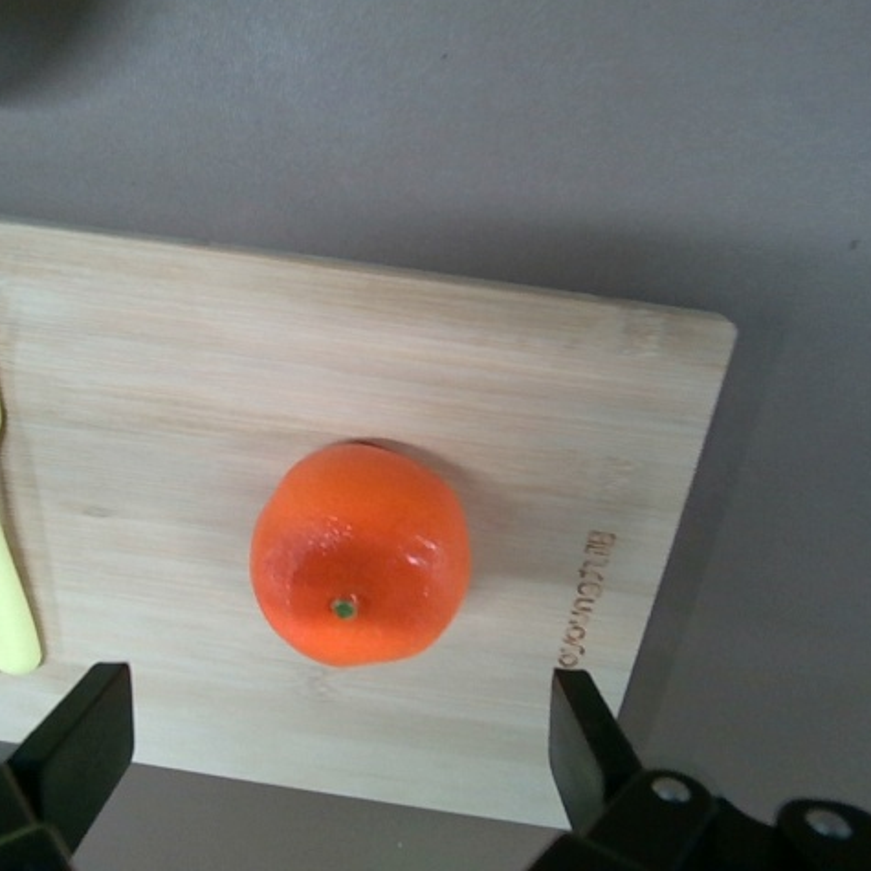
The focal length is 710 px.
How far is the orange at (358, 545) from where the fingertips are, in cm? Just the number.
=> 6.1
